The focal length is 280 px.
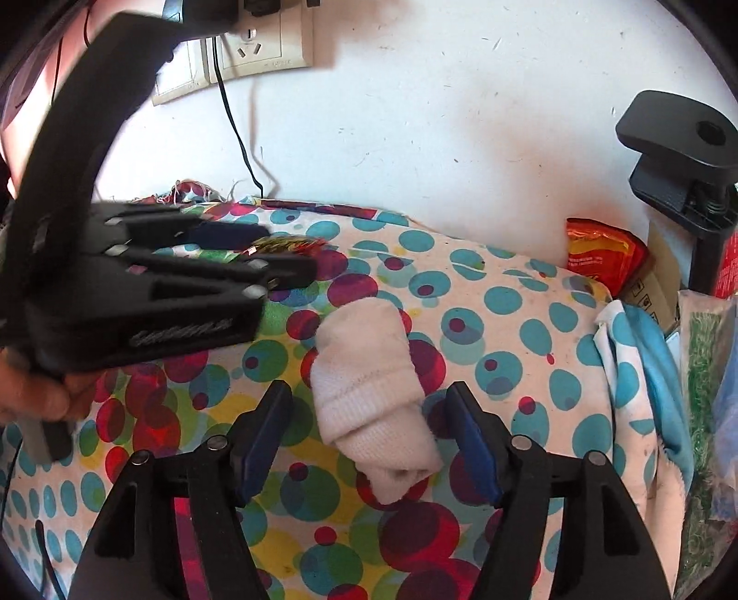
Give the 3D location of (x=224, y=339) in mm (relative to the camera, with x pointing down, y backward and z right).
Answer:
(9, -102, -58)

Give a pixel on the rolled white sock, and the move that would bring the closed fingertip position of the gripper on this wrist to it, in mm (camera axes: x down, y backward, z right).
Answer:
[374,393], offset (-11, 40, 1)

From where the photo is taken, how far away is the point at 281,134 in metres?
0.18

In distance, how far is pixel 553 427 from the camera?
0.12m

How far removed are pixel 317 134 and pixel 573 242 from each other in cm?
21.3

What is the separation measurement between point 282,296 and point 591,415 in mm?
196

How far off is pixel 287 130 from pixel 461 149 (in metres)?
0.13

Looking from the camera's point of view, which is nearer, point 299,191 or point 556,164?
point 556,164

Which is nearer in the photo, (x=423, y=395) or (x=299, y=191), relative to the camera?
(x=423, y=395)

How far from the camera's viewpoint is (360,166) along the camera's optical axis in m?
0.19

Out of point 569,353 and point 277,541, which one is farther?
point 569,353

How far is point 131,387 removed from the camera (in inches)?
4.92

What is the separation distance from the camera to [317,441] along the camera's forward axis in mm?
117

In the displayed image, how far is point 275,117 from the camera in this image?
0.17 meters

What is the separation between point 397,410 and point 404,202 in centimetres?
16.5

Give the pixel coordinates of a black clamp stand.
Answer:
[678,153]

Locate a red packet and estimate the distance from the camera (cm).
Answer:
[600,259], 16.9 cm

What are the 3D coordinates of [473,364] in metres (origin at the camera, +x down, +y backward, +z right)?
(0.026, -0.140, 0.054)

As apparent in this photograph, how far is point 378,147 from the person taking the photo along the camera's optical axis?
0.18 metres

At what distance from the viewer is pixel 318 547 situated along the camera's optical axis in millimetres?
87
